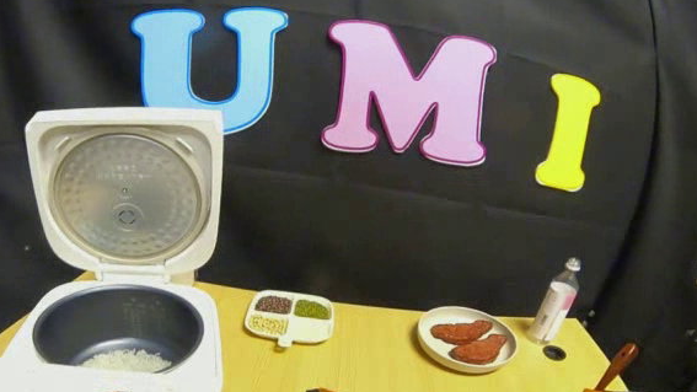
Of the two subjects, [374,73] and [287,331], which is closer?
[287,331]

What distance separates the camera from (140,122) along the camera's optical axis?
369 mm

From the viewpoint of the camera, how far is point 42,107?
0.655 metres

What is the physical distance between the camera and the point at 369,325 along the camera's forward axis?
0.720m

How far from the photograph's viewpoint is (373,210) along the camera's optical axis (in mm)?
822

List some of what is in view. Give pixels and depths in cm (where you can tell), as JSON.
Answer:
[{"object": "plate", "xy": [467, 341], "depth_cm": 67.4}, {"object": "bottle", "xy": [556, 300]}, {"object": "rice cooker", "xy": [113, 382], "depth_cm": 24.0}, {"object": "divided dish", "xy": [289, 316], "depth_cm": 68.2}]

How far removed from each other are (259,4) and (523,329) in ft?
3.069

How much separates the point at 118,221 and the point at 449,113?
0.661 metres

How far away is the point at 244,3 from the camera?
2.248 ft

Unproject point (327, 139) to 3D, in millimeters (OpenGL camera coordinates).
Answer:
(-38, 126, -775)

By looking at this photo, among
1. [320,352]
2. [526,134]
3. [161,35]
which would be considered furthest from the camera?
[526,134]

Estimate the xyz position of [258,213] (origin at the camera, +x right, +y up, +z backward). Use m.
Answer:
(-0.183, -0.040, -0.791)

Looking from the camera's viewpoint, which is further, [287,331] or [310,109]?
[310,109]

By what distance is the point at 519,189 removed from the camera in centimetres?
85.4

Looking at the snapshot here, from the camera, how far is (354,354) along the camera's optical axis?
2.007 feet

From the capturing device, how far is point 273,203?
79.0cm

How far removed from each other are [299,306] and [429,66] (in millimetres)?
597

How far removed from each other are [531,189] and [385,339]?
1.670 ft
